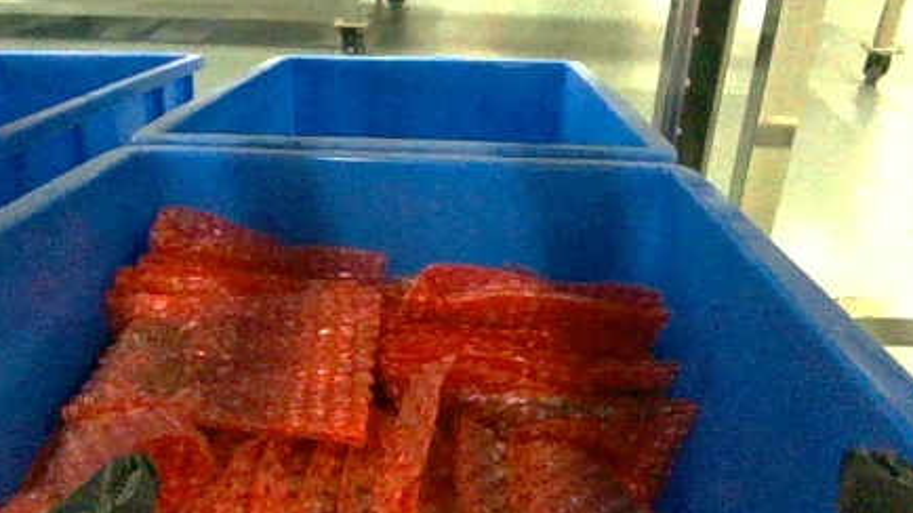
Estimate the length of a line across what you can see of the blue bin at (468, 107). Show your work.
Actual span: about 34.3 cm
Edge pixels: (201, 99), (635, 112)
Apparent span = sqrt((635 - 201)^2 + (112 - 99)^2) = 434 px
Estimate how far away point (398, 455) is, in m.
0.341
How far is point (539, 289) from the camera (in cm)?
43.2
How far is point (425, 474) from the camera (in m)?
0.366
